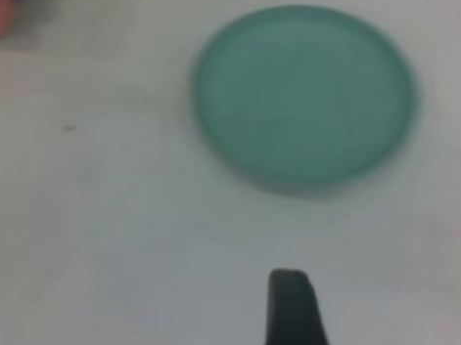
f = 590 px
In the real world, how wide is the green plate at [304, 91]?
[1] 39.3 centimeters
[2] 19.3 centimeters
[3] 9.5 centimeters
[4] 4.7 centimeters
[2]
What's the range from the camera to the green plate at [304, 91]?
[1] 36.8 centimeters
[2] 54.6 centimeters
[2]
